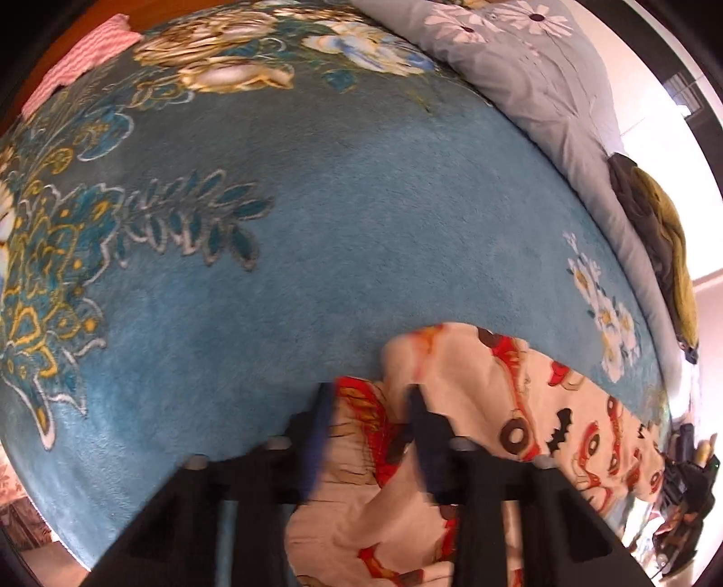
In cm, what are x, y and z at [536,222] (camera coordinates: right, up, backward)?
(17.7, 9.8, -23.8)

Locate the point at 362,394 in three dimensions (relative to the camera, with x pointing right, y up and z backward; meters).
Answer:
(-0.002, -0.038, -0.133)

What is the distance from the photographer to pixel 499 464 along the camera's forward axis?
6.6 cm

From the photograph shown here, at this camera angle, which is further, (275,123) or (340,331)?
(275,123)

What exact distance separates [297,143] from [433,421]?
0.635 feet

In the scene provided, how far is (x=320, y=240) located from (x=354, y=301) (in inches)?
1.60

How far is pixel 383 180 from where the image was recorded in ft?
0.595

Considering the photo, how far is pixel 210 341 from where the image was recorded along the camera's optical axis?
4.75 inches

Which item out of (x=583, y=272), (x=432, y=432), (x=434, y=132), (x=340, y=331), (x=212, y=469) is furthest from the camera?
(x=583, y=272)

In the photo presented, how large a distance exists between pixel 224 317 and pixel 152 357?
0.045 m

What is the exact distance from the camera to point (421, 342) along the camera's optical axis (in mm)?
143

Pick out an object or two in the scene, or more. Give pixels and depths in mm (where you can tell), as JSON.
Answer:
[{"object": "grey-blue daisy quilt", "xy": [519, 67]}, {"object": "cream garment", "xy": [474, 383], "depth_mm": 146}, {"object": "teal flowered blanket", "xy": [315, 225], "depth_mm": 155}, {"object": "pink striped cloth", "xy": [85, 50]}]

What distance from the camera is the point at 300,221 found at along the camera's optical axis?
6.00 inches

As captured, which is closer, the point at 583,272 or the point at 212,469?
the point at 212,469

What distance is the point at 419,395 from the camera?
10.7 cm

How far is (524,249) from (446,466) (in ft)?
0.709

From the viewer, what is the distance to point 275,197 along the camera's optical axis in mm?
151

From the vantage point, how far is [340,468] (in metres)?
0.123
